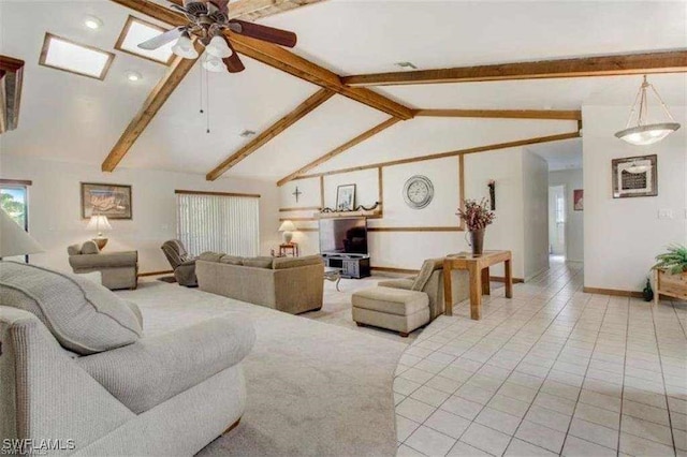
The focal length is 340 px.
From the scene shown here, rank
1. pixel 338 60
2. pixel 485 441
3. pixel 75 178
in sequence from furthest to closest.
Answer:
pixel 75 178 → pixel 338 60 → pixel 485 441

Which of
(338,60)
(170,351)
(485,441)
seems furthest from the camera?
(338,60)

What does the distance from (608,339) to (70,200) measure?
8736mm

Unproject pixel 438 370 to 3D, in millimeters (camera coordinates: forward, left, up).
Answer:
(2572, -729, -1091)

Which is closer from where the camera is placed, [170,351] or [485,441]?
[170,351]

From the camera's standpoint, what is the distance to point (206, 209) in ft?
28.1

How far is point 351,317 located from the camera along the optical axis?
4.30 m

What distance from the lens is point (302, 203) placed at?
31.4ft

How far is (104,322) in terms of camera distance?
1.26 meters

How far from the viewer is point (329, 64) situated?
4594 mm

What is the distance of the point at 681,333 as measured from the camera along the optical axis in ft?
10.6

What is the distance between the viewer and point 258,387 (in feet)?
7.73

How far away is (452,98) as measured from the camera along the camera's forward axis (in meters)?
5.23

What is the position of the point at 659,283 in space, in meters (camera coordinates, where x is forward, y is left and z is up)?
(4.12, -3.88, -0.68)

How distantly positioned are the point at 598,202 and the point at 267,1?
505cm

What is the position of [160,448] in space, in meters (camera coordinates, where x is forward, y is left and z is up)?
(1.37, 0.75, -0.90)

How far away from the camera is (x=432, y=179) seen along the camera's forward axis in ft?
23.2

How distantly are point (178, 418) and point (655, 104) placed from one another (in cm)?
591

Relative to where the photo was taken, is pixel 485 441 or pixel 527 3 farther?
pixel 527 3

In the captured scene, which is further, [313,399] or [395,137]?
[395,137]

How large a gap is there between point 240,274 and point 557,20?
4.50m

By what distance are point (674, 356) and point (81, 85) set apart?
720 centimetres

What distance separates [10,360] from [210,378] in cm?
80
